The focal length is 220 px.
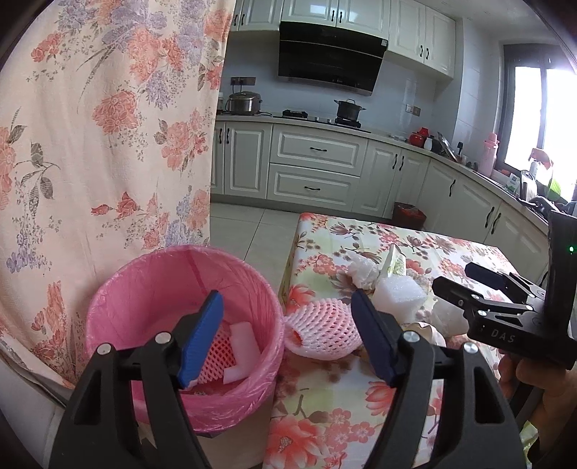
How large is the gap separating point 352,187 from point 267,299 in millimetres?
1646

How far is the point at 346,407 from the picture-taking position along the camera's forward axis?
20.1cm

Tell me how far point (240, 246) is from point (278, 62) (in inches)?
64.46

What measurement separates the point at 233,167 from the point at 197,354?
1.822 meters

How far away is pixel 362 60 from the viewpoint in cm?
138.3

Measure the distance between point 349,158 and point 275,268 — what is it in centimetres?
101.9

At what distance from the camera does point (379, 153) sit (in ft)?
5.104

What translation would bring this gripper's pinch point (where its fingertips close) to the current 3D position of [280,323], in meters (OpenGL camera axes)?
(-0.007, -0.052, -0.083)

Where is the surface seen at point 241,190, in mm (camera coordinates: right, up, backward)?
(-389, 400, -1844)

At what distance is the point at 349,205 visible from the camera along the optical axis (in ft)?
5.938

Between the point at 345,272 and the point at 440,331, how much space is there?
211mm

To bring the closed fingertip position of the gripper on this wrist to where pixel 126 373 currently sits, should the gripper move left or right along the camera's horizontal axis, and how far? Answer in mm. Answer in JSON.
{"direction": "left", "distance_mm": 62}

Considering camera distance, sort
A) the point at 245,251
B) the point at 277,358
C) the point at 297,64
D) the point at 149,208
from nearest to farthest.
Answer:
the point at 277,358 → the point at 149,208 → the point at 245,251 → the point at 297,64

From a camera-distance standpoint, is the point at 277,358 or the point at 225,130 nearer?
the point at 277,358

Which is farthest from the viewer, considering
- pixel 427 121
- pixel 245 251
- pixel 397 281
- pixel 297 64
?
pixel 427 121

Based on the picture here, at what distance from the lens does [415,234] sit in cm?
57.0

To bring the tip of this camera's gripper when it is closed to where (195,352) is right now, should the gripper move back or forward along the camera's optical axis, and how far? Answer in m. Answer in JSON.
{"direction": "back", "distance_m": 0.053}

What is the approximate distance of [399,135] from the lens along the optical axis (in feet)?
6.223

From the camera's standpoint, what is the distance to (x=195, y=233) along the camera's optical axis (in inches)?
23.74

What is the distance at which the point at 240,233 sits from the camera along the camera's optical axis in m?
1.582

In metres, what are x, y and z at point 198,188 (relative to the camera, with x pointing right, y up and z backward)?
(-0.245, 0.137, -0.576)

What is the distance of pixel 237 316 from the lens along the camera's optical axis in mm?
346

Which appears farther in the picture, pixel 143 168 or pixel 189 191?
pixel 189 191

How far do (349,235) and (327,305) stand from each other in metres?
0.292

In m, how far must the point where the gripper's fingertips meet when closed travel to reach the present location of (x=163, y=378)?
0.088

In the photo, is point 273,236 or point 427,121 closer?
point 273,236

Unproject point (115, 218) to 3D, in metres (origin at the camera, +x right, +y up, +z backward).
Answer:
(-0.277, 0.032, -0.282)
